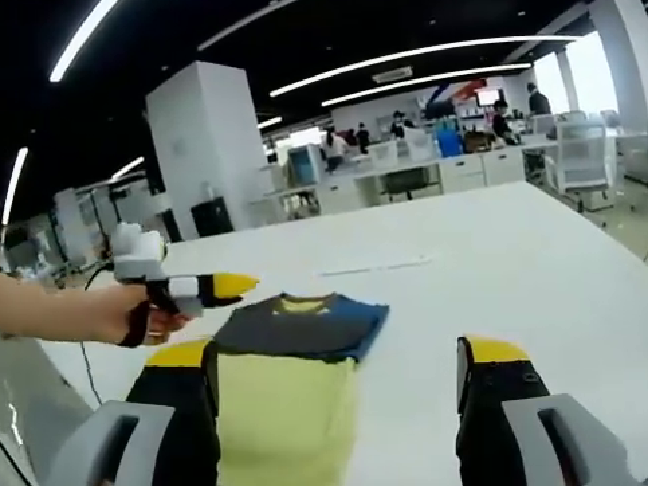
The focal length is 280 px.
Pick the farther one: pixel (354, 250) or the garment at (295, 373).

pixel (354, 250)

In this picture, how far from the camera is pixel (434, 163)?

2250 millimetres

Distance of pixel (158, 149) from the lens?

3130 millimetres

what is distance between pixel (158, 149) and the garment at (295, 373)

3730 millimetres

